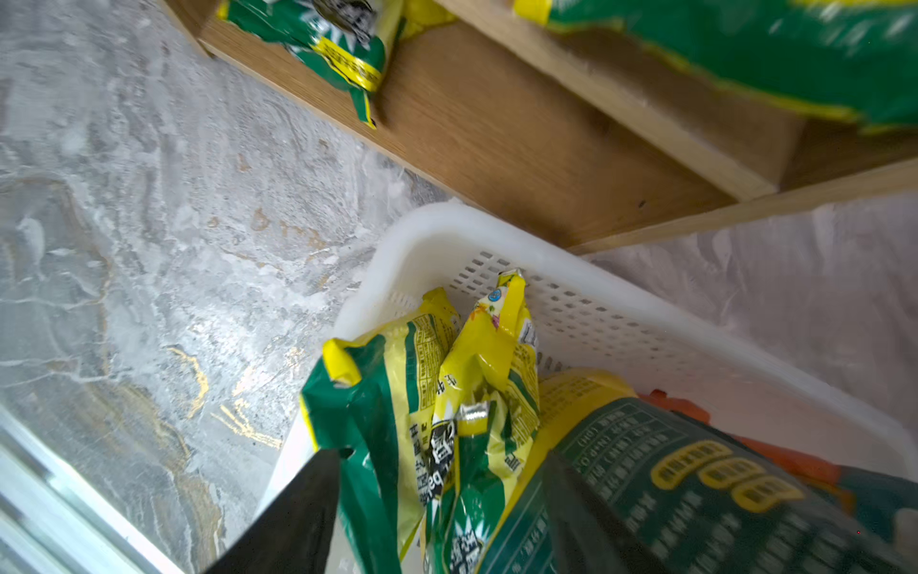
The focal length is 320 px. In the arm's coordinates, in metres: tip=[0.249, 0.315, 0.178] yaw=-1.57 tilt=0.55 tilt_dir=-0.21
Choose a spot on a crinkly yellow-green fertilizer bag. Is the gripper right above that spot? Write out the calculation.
Crinkly yellow-green fertilizer bag: pixel (371, 385)
Going straight down, the gripper lands at: (426, 397)
Offset right in the image: about -0.027 m
Offset up in the image: about 0.010 m
Image right, in the arm's axes = (cos(yaw), sin(yaw)) = (cos(-1.57), sin(-1.57)) = (0.001, -1.000)
Image up, in the arm's axes = (-sin(yaw), cos(yaw)) = (1.000, 0.001)
Move = offset right * image right + offset up * image up = -0.027 * (0.001, -1.000) + 0.010 * (1.000, 0.001) = (0.010, 0.027) m
New position = tip + move = (0.249, 0.315) + (0.010, 0.027) = (0.259, 0.342) m
Distance to move = sqrt(0.010^2 + 0.027^2) = 0.029 m
Lined up (within 0.02 m)? 0.029 >= 0.02, so no
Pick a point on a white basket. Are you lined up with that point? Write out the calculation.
White basket: pixel (604, 324)
Going straight down, the gripper lands at: (426, 397)
Offset right in the image: about 0.115 m
Offset up in the image: about 0.035 m
Image right, in the arm's axes = (cos(yaw), sin(yaw)) = (cos(-1.57), sin(-1.57)) = (0.001, -1.000)
Image up, in the arm's axes = (-sin(yaw), cos(yaw)) = (1.000, 0.001)
Move = offset right * image right + offset up * image up = 0.115 * (0.001, -1.000) + 0.035 * (1.000, 0.001) = (0.035, -0.115) m
New position = tip + move = (0.249, 0.315) + (0.035, -0.115) = (0.284, 0.200) m
Distance to move = sqrt(0.035^2 + (-0.115)^2) = 0.120 m
Lined up (within 0.02 m)? 0.120 >= 0.02, so no
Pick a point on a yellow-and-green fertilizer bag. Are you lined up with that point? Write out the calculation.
Yellow-and-green fertilizer bag: pixel (486, 407)
Going straight down, the gripper lands at: (426, 397)
Offset right in the image: about 0.028 m
Offset up in the image: about 0.000 m
Image right, in the arm's axes = (cos(yaw), sin(yaw)) = (cos(-1.57), sin(-1.57)) = (0.001, -1.000)
Image up, in the arm's axes = (-sin(yaw), cos(yaw)) = (1.000, 0.001)
Move = offset right * image right + offset up * image up = 0.028 * (0.001, -1.000) + 0.000 * (1.000, 0.001) = (0.000, -0.028) m
New position = tip + move = (0.249, 0.315) + (0.000, -0.028) = (0.249, 0.287) m
Distance to move = sqrt(0.000^2 + (-0.028)^2) = 0.028 m
Lined up (within 0.02 m)? 0.028 >= 0.02, so no
